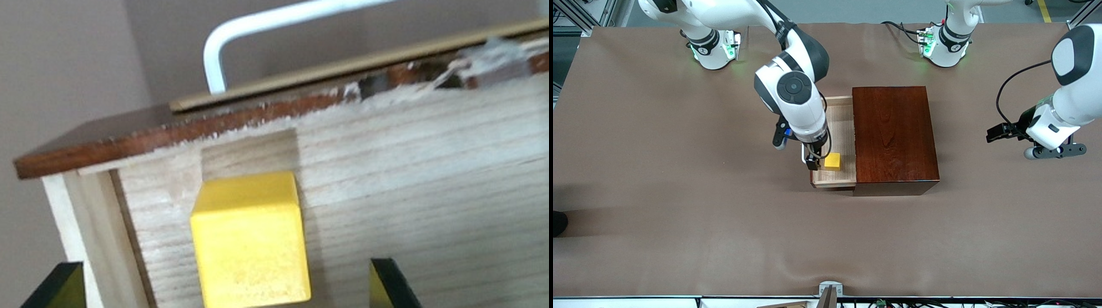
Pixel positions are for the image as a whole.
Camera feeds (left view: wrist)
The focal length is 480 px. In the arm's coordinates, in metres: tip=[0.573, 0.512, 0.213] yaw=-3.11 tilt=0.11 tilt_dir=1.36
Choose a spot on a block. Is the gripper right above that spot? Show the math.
Block: pixel (250, 242)
Going straight down, the gripper lands at: (238, 196)
Error right in the image ~ 0.005 m
Error up in the image ~ -0.018 m
Image right, in the arm's axes = (cos(yaw), sin(yaw)) = (cos(-3.11), sin(-3.11)) = (-1.000, -0.032)
Image up, in the arm's axes = (-sin(yaw), cos(yaw)) = (0.032, -1.000)
Move = error right * image right + error up * image up = 0.005 * (-1.000, -0.032) + (-0.018) * (0.032, -1.000) = (-0.006, 0.018) m
New position = tip + move = (0.573, 0.512) + (-0.006, 0.018) = (0.567, 0.530) m
Length of the move = sqrt((-0.006)**2 + 0.018**2) = 0.019 m
Lined up (within 0.02 m)? 0.019 < 0.02, so yes
